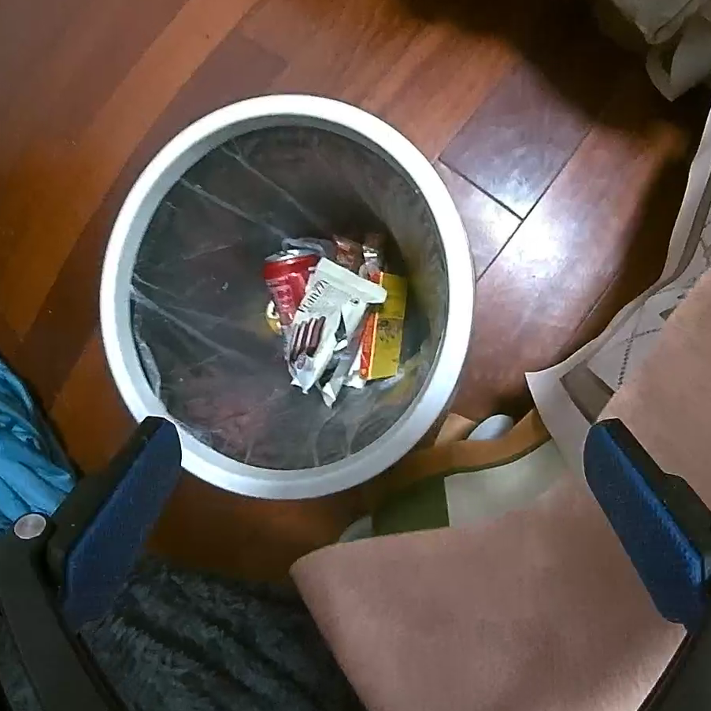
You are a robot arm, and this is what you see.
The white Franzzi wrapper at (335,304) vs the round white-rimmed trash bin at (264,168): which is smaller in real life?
The white Franzzi wrapper.
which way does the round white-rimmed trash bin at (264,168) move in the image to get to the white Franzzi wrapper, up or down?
Down.
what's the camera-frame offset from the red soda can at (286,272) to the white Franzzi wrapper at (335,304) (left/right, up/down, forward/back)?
Right: 0.048 m; down: 0.028 m; back: 0.035 m.
